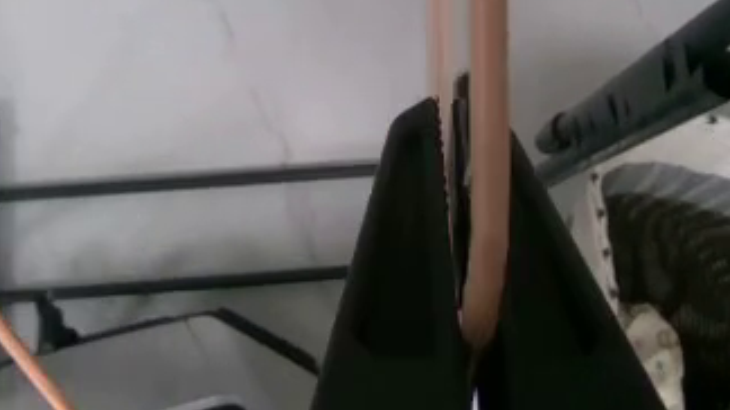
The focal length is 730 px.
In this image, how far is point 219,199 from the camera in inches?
41.39

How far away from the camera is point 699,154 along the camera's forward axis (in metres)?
0.70

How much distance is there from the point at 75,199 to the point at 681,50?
90.2cm

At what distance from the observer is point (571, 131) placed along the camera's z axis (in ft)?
1.76

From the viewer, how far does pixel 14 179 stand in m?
1.05

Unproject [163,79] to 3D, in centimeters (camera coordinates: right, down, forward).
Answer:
(-30.0, -18.7, 106.6)

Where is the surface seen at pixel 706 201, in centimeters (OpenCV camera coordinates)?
(40.9, -0.5, 86.3)

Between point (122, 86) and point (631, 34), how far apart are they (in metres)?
0.77

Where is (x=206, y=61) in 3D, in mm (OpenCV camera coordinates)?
(-238, -215, 1069)

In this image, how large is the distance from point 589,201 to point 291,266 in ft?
1.72

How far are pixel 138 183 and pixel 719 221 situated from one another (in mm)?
784

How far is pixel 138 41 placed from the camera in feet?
3.50

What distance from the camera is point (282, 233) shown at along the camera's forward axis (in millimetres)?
1053

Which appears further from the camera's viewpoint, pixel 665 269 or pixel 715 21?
pixel 665 269

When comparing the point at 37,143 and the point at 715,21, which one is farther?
the point at 37,143

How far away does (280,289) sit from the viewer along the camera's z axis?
1048 mm

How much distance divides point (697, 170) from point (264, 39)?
63.1 centimetres

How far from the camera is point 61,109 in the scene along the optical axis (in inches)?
41.75

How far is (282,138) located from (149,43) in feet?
0.80

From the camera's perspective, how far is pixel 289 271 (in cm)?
104.4
